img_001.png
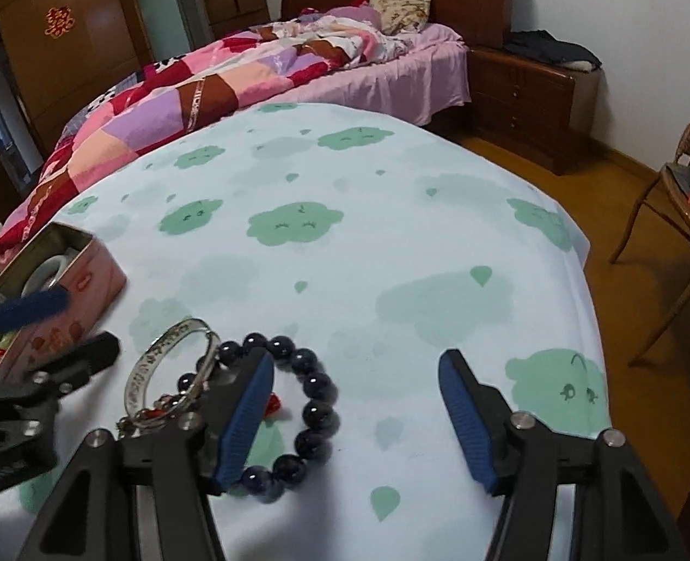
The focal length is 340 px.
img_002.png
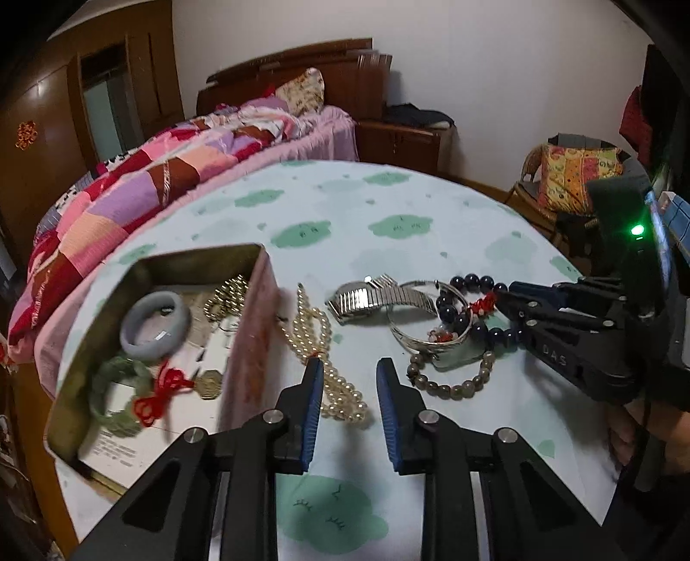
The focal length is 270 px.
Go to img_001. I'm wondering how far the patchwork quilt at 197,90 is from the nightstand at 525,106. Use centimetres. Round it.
124

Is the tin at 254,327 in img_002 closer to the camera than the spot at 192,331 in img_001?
Yes.

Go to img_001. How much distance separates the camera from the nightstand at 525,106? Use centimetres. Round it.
109

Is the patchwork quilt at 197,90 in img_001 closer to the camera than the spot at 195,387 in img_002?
No.

